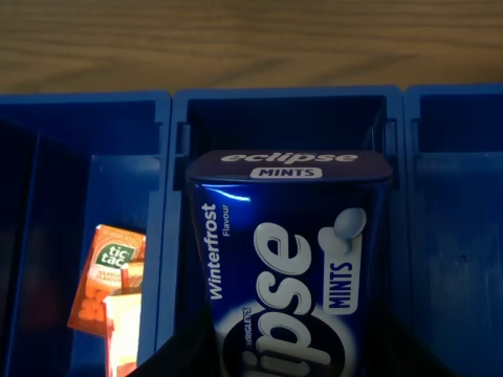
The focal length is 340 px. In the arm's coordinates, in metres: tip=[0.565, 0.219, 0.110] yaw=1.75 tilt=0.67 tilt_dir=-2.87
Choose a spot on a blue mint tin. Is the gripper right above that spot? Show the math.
Blue mint tin: pixel (286, 209)
Spot straight below the gripper: (303, 297)
Error right in the image ~ 0.000 m
Error up in the image ~ 0.020 m
Image right, in the arm's axes = (cos(yaw), sin(yaw)) = (cos(1.75), sin(1.75)) = (-0.178, 0.984)
Image up, in the arm's axes = (-sin(yaw), cos(yaw)) = (-0.984, -0.178)
Move = error right * image right + error up * image up = 0.000 * (-0.178, 0.984) + 0.020 * (-0.984, -0.178) = (-0.020, -0.004) m
Target = tip + move = (0.565, 0.219) + (-0.020, -0.004) = (0.545, 0.215) m
Length of the move = sqrt((-0.020)**2 + (-0.004)**2) = 0.02040 m
Lined up (within 0.02 m)? 0.02040 >= 0.02, so no
